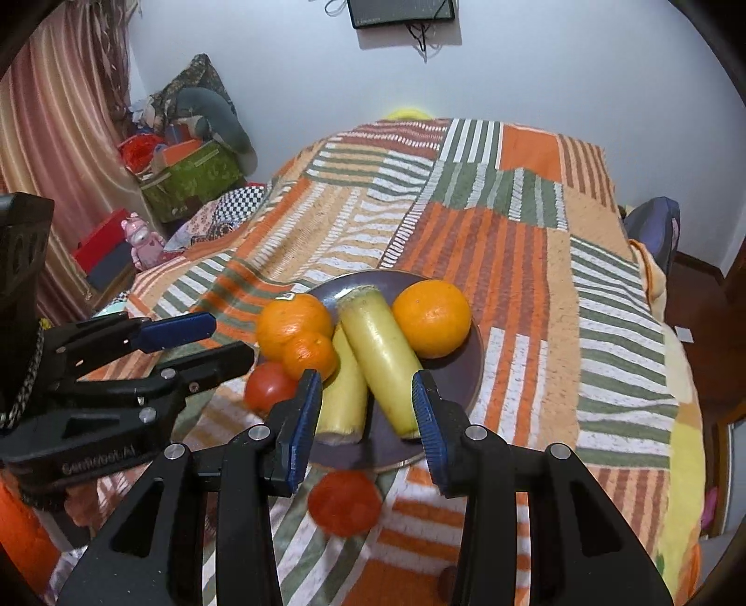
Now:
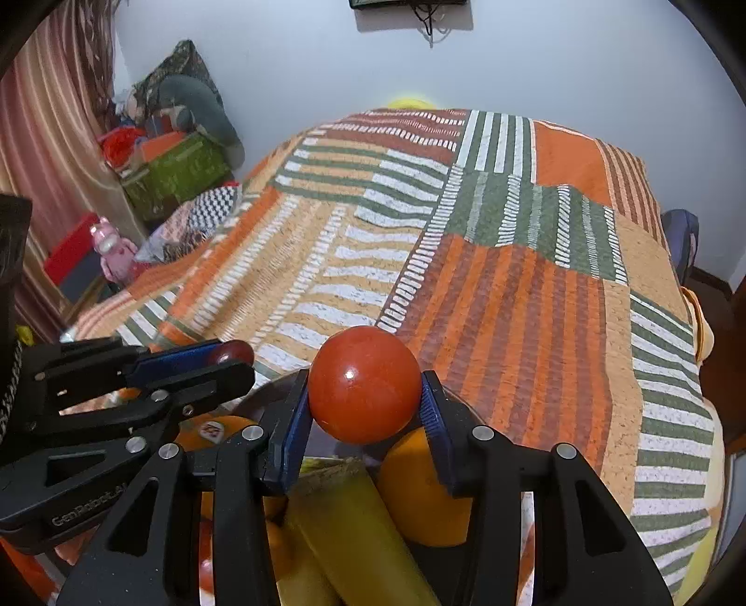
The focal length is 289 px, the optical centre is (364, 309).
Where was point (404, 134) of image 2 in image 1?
[400, 139]
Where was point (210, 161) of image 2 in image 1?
[225, 167]
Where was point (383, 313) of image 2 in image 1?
[388, 247]
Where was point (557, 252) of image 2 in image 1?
[511, 211]
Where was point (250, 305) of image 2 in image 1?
[294, 252]
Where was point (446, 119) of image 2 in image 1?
[433, 127]
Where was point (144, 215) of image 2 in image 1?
[162, 217]
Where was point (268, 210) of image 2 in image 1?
[303, 193]
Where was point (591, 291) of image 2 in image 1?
[537, 235]
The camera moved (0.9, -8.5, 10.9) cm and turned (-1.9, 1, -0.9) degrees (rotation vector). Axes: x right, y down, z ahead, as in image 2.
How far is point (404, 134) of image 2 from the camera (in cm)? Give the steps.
In image 1: (400, 139)
Lens distortion: too large to triangulate
Depth ≈ 32.7 cm
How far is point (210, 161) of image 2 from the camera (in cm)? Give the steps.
In image 1: (225, 167)
Lens distortion: too large to triangulate
Depth ≈ 117.1 cm
